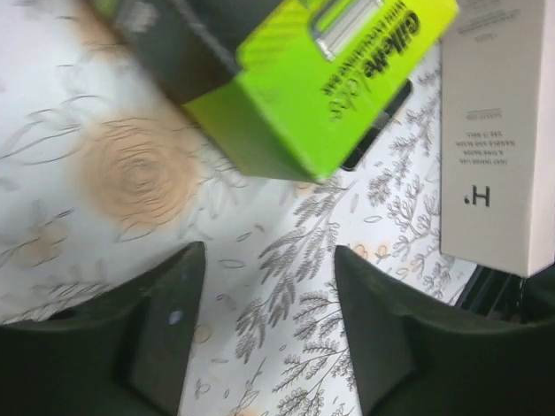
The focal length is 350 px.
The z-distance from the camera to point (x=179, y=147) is 142 millimetres.
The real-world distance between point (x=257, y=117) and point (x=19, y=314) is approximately 109 millimetres.
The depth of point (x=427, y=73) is 215 millimetres.
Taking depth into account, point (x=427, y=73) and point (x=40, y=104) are 206 millimetres apart.
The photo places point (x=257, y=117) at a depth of 105 millimetres.
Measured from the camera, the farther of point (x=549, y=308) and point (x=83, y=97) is point (x=549, y=308).
